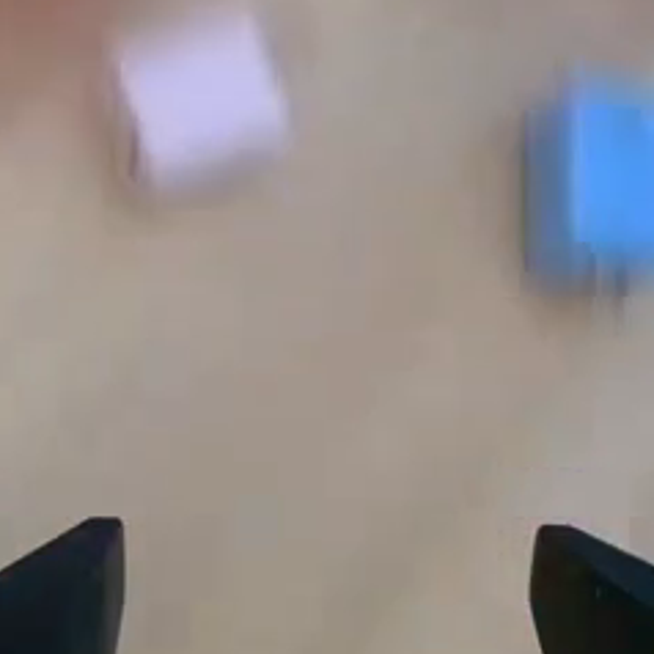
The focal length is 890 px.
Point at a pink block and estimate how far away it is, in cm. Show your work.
Location: (199, 103)
Edge pixels: (178, 29), (224, 176)
Size in pixels = √((224 − 178)² + (176 − 29)²) = 154 px
True size ≈ 4.3 cm
Distance = focal length × true size ÷ size in pixels = 890 × 4.3 ÷ 154 = 24.9 cm
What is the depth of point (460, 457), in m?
0.29
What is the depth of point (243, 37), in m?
0.25
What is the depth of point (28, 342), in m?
0.25
